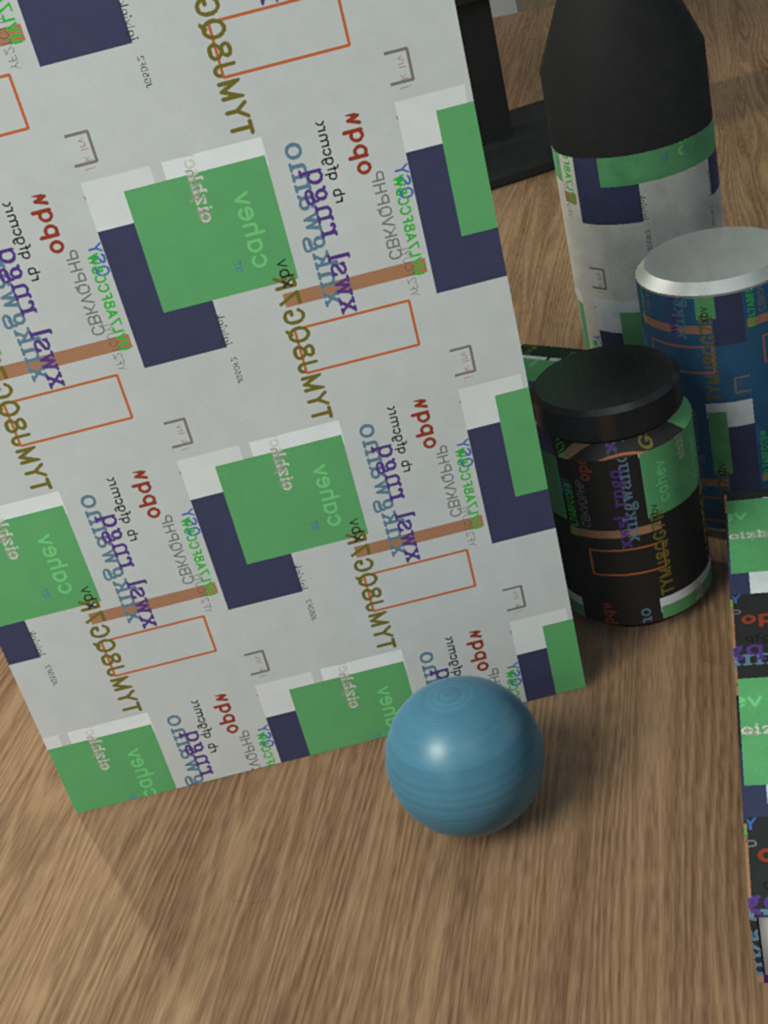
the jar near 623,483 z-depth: 20.8 inches
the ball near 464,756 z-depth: 18.0 inches
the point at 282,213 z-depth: 17.2 inches
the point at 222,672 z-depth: 20.6 inches
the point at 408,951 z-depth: 17.8 inches
